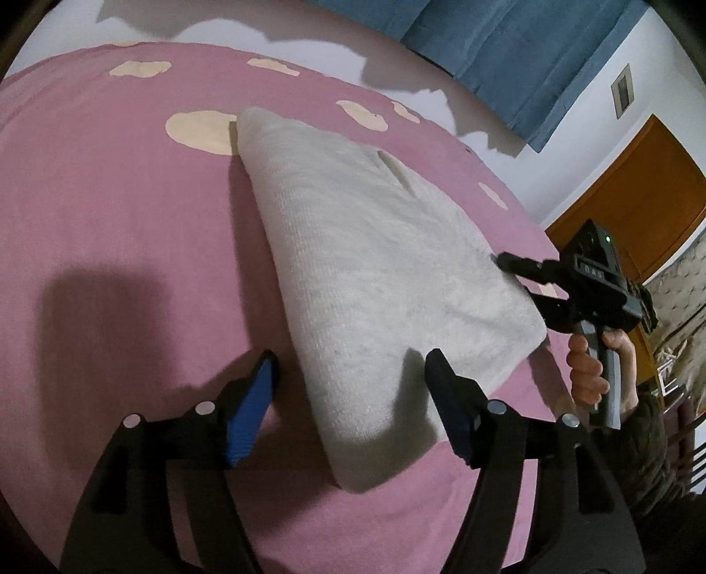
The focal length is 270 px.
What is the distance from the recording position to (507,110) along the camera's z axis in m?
0.683

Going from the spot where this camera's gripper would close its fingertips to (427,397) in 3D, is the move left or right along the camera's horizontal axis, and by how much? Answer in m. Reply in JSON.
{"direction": "right", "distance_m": 0.034}

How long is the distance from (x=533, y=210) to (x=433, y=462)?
2.165m

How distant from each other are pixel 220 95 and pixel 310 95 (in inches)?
6.81

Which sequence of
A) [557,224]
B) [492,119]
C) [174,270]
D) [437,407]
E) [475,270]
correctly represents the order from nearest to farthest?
[437,407], [174,270], [475,270], [492,119], [557,224]

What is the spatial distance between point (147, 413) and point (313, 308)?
8.3cm

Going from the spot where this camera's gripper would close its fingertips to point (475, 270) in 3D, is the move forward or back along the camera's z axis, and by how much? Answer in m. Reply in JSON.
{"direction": "forward", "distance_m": 0.068}

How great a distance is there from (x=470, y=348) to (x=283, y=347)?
106mm

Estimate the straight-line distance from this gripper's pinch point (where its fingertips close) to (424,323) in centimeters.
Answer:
4.1

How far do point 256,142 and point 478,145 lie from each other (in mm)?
1139

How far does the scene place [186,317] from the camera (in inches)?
4.23

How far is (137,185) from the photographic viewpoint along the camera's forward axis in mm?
128

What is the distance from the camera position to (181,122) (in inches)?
7.23

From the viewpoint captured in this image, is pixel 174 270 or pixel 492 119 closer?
pixel 174 270

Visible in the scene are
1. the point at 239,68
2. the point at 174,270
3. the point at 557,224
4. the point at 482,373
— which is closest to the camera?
the point at 174,270

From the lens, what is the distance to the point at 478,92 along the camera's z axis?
649 millimetres

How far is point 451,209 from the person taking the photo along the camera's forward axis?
0.242m

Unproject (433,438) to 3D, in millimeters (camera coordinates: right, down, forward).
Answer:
(37, 69, 105)

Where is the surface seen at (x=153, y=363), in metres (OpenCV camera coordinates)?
(-0.083, 0.032, 0.089)

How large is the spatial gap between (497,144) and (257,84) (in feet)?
3.677

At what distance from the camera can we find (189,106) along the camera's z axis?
20.4 cm

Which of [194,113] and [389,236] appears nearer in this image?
[389,236]

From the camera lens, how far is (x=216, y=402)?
0.076 meters

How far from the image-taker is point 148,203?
12.6cm

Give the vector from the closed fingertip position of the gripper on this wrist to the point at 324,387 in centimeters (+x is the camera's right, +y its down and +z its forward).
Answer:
(-1.0, 0.2, -3.6)

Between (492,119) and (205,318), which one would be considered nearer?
(205,318)

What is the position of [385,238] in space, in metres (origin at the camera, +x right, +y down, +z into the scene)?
(0.020, -0.027, 0.155)
